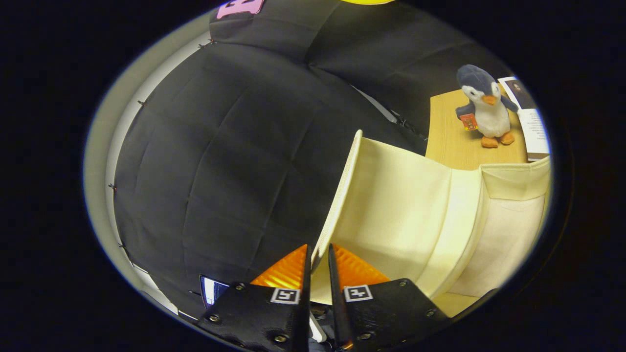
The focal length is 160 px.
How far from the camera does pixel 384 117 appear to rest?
2.379 feet

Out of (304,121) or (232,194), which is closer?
(232,194)

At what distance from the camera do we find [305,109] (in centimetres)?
60.9

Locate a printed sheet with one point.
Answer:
(531,122)

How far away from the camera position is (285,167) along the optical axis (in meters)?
0.609

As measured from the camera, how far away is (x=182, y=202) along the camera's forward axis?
17.63 inches

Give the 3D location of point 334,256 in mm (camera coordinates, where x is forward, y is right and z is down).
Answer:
(118, 12, 70)

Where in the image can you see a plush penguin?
[484, 105]

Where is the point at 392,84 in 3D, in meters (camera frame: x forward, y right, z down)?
(0.519, 0.319, -0.489)

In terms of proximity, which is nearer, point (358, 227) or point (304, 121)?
point (358, 227)

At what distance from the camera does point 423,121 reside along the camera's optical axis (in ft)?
2.240

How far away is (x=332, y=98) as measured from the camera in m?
0.634

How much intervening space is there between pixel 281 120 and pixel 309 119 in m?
0.116

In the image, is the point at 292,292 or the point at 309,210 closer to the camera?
the point at 292,292

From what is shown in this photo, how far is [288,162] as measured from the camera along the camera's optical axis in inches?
24.12

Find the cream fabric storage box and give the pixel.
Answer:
(508,229)

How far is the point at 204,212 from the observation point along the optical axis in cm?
49.6

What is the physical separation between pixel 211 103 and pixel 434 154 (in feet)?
2.790

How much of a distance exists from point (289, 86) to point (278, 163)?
393mm

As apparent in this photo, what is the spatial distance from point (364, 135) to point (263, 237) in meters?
0.681
